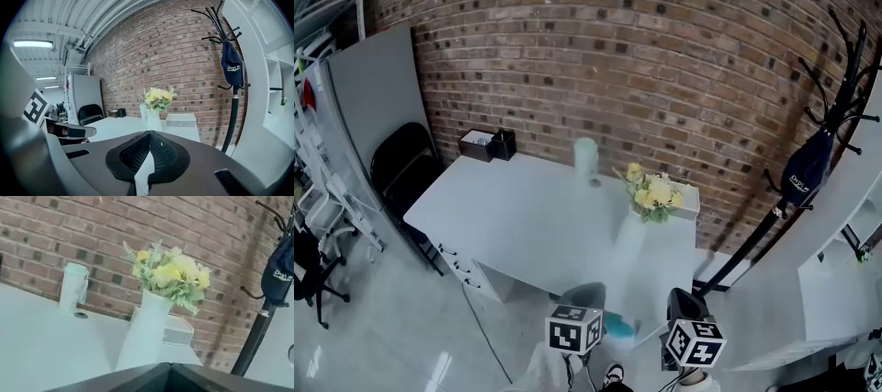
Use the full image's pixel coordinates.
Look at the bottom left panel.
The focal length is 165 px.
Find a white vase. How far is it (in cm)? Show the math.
Pixel: (147, 332)
Edges: (129, 329), (162, 340)
Apparent span = √((162 − 129)² + (340 − 329)²) = 35 px
Real span ≈ 8.0 cm
Distance = focal length × real span ÷ apparent span = 165 × 8.0 ÷ 35 = 37.7 cm
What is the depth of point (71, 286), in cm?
58.0
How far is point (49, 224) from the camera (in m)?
0.60
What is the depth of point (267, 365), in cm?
84.8
